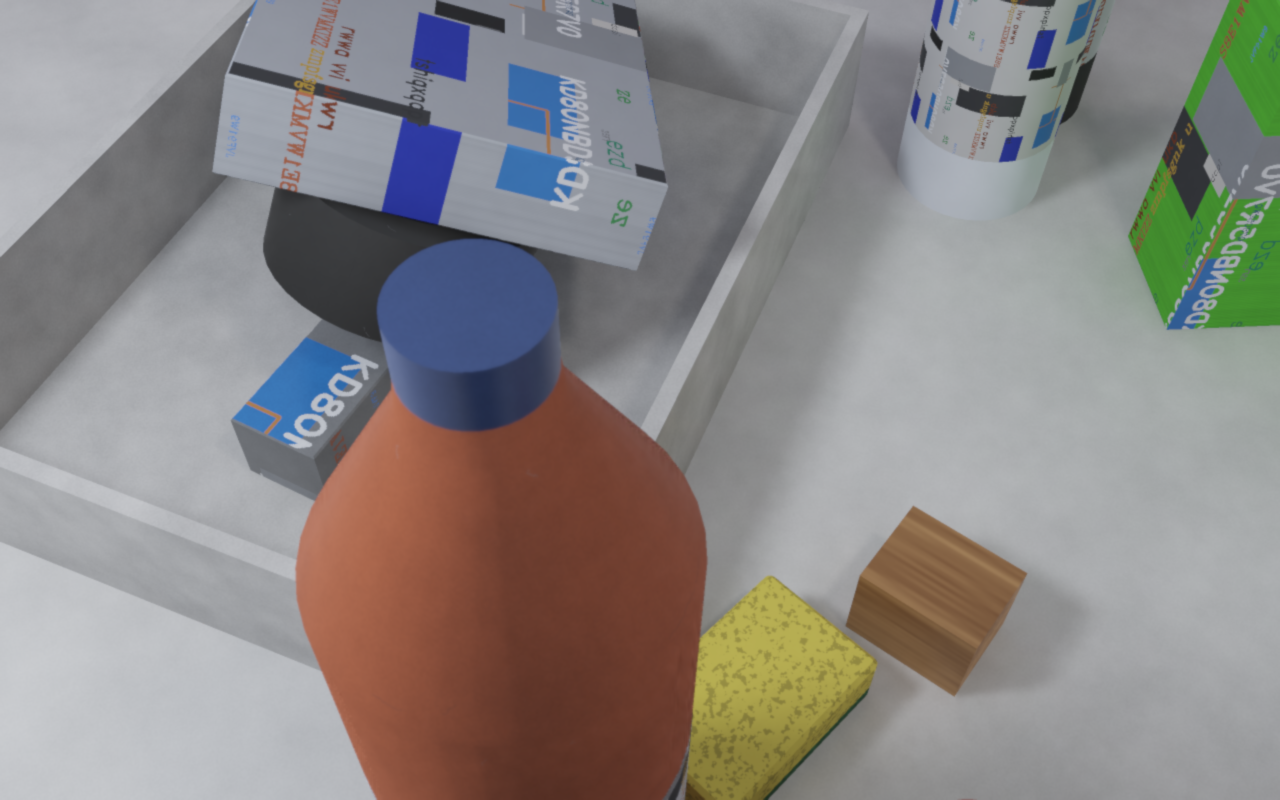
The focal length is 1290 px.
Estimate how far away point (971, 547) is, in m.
0.501
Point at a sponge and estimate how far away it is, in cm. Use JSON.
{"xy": [768, 693], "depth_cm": 47.7}
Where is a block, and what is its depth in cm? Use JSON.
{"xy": [933, 599], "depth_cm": 48.7}
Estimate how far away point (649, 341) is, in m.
0.615
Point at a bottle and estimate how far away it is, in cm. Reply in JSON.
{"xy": [503, 559], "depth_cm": 23.3}
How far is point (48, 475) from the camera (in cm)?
47.7
